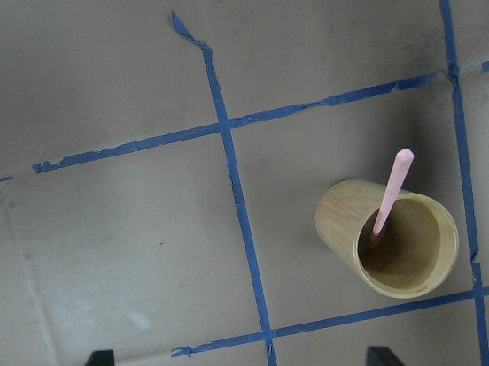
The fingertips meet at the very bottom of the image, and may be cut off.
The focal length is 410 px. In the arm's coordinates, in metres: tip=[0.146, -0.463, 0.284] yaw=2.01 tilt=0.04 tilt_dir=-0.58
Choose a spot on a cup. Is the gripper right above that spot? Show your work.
Cup: pixel (413, 258)
Where the gripper would land: (228, 233)
Offset right in the image ~ 0.160 m
Offset up in the image ~ -0.009 m
Image right, in the arm's axes = (cos(yaw), sin(yaw)) = (cos(2.01), sin(2.01)) = (-0.425, 0.905)
Image up, in the arm's axes = (-sin(yaw), cos(yaw)) = (-0.905, -0.425)
Move = offset right * image right + offset up * image up = 0.160 * (-0.425, 0.905) + (-0.009) * (-0.905, -0.425) = (-0.060, 0.149) m
Target = tip + move = (0.146, -0.463) + (-0.060, 0.149) = (0.086, -0.314) m
Length of the move = sqrt((-0.060)**2 + 0.149**2) = 0.161 m
Lined up (within 0.02 m)? 0.161 >= 0.02, so no
